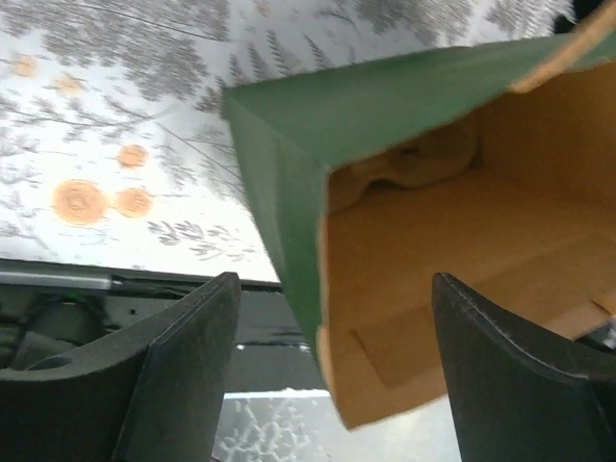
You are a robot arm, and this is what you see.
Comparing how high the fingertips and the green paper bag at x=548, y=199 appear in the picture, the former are lower.
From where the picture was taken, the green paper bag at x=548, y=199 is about 31 centimetres away.
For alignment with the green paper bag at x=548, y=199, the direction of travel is right.
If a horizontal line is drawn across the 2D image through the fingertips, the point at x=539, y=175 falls above it.
